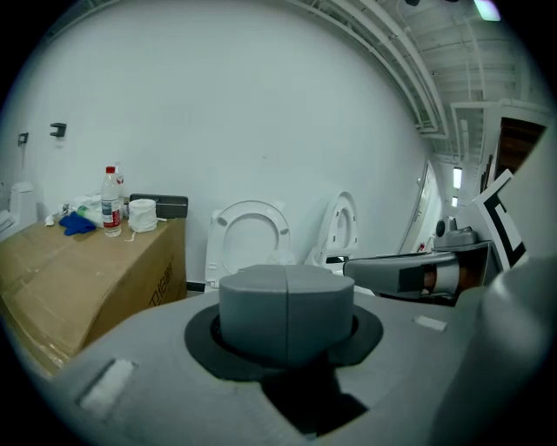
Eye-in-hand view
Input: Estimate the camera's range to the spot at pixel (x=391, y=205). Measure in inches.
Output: 55.4 in
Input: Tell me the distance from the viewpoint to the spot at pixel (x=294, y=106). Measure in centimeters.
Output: 68.8 cm
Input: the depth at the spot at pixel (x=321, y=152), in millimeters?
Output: 854 mm
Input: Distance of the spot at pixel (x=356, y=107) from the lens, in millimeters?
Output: 833 mm
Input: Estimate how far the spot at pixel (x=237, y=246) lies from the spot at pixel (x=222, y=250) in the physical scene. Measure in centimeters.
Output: 6.4 cm
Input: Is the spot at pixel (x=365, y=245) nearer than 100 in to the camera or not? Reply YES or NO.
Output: YES
